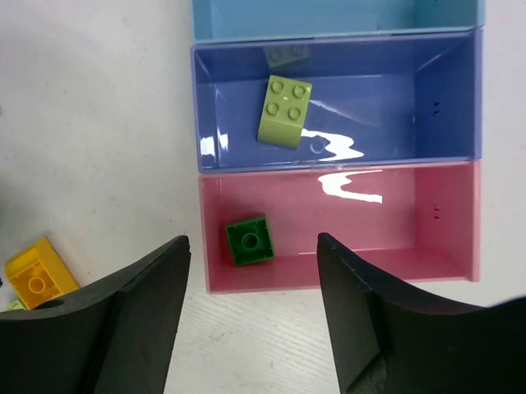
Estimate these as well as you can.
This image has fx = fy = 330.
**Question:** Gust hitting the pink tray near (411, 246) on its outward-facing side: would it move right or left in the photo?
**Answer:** Left

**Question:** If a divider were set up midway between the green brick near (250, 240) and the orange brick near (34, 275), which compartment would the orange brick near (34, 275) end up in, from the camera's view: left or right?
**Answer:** Left

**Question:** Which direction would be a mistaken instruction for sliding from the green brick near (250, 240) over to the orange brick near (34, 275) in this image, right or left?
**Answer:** Right

